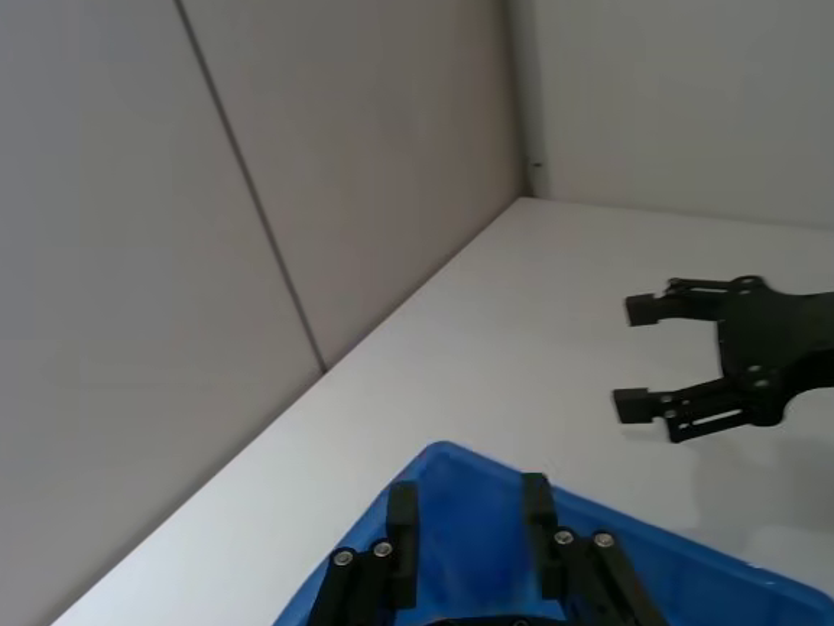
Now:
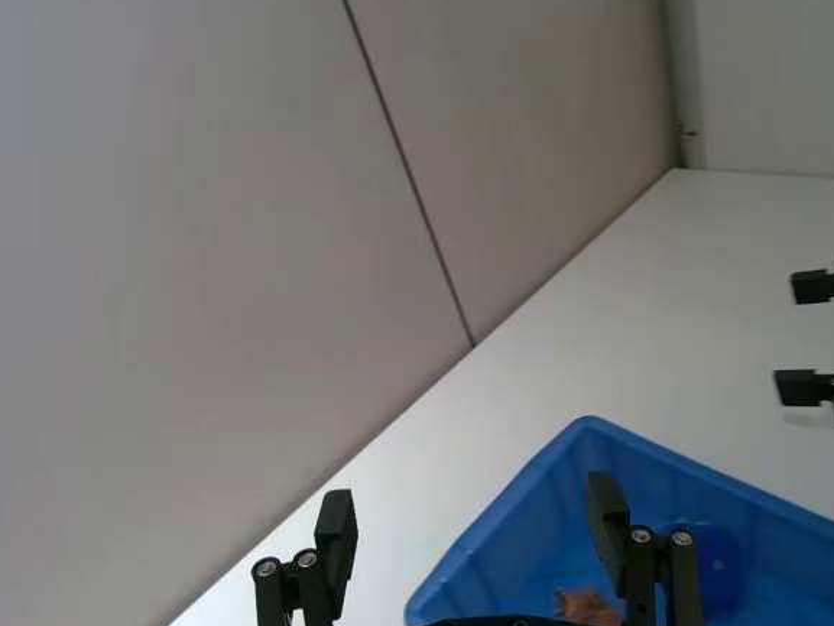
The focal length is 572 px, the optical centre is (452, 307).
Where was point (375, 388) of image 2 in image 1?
[212, 421]
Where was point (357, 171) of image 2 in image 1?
[193, 182]
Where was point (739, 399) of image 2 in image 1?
[582, 418]
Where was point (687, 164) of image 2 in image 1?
[534, 193]
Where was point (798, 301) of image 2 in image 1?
[632, 323]
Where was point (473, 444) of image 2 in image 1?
[322, 477]
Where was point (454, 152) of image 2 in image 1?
[304, 169]
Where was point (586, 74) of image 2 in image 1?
[439, 101]
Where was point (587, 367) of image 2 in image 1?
[440, 392]
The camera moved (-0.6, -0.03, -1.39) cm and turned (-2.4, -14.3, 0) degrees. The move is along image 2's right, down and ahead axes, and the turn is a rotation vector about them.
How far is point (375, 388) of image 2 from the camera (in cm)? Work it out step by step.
In image 1: (212, 421)
Lens distortion: small
With the camera's turn undone = (212, 421) rotated by (2.4, 14.3, 0) degrees = (368, 389)
Shift in x = 368 - 375 = -7 px, too small to triangulate
Estimated depth ~ 52.3 cm
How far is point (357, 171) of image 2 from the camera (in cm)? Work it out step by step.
In image 1: (193, 182)
Lens distortion: small
With the camera's turn undone = (193, 182) rotated by (2.4, 14.3, 0) degrees = (349, 167)
Shift in x = 349 - 357 = -8 px, too small to triangulate
Estimated depth ~ 46.6 cm
